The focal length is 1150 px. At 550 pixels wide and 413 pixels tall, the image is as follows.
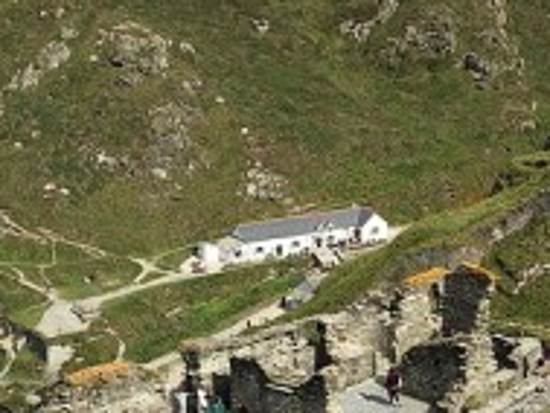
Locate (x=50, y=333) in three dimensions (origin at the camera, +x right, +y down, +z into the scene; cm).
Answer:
(-1469, 835, 7445)

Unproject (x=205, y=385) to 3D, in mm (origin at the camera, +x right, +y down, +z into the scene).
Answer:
(-1821, 4664, 29959)

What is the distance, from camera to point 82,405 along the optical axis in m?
27.2

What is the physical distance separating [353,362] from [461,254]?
67.6 ft

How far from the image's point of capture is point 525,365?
108 feet

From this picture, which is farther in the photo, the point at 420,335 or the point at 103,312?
the point at 103,312

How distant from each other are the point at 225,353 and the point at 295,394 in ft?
14.1

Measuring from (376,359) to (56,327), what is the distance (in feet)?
152

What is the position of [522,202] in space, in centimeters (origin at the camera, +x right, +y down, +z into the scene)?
(1063, -14, 5329)

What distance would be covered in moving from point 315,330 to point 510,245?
19.0m

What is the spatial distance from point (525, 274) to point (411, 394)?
16.9 meters

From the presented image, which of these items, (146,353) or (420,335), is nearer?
(420,335)

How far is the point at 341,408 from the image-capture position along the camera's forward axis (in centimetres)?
2988

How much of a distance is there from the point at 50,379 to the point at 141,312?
11889 millimetres

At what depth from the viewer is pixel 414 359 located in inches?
1229

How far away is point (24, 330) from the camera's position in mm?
75370

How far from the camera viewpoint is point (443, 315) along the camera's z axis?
34193 millimetres

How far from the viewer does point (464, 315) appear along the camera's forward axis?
3387cm

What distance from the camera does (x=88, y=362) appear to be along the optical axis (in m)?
70.8

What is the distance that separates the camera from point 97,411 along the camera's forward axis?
27.4 metres
